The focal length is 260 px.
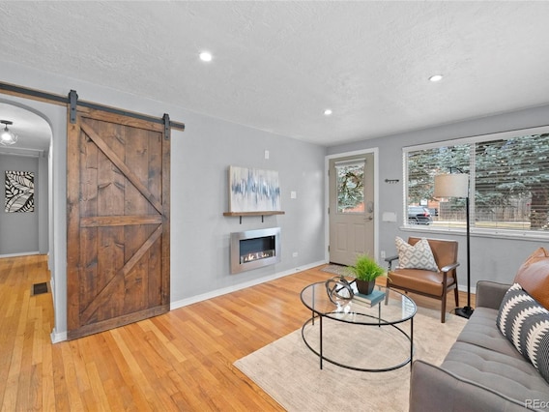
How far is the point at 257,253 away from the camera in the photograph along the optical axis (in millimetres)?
4106

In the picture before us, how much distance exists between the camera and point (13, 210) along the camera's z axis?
20.4 feet

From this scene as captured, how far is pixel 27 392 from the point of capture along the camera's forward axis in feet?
5.91

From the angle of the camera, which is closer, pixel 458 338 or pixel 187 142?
pixel 458 338

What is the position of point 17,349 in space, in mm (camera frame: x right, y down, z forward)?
(-2253, 1261, 2304)

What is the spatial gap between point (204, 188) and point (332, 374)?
2562 mm

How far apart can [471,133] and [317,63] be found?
9.31 feet

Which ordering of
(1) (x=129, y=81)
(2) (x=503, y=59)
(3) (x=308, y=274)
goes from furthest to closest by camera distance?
1. (3) (x=308, y=274)
2. (1) (x=129, y=81)
3. (2) (x=503, y=59)

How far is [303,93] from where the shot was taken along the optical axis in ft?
9.37

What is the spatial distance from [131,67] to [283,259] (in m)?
3.45

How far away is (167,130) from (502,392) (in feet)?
11.4

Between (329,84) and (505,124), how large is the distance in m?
2.64

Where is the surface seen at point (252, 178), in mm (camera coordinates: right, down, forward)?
(-332, -421, 3955)

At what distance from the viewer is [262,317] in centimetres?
292

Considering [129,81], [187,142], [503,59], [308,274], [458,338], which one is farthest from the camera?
[308,274]

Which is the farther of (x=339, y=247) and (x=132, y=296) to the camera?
(x=339, y=247)

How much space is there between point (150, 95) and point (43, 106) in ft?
3.13

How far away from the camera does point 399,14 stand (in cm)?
165

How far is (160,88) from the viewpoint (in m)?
2.74

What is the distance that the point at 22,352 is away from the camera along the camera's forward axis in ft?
7.42

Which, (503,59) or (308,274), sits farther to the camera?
(308,274)

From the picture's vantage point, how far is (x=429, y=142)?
13.3 ft

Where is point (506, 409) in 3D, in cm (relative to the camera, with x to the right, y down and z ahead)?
(81, 71, 88)
